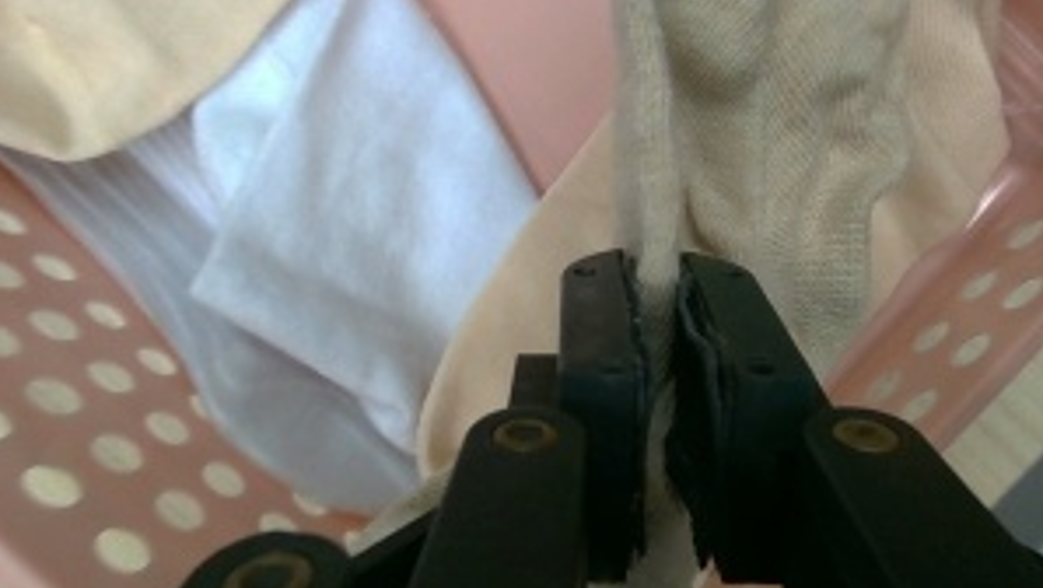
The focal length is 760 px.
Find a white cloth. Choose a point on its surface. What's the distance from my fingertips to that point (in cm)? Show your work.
Where the fingertips would meet: pixel (643, 313), depth ≈ 11.2 cm
White cloth: pixel (302, 222), depth ≈ 15.7 cm
Forward = object depth − fingertip depth = 15.7 − 11.2 = 4.5 cm
Right of the fingertips ≈ -6.7 cm
Down from the fingertips ≈ -1.6 cm
Distance = √(forward² + right² + down²) = √(4.5² + (-6.7)² + (-1.6)²) = 8.2 cm
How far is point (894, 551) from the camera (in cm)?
5.6
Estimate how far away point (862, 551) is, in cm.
5.7
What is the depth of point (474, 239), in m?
0.18
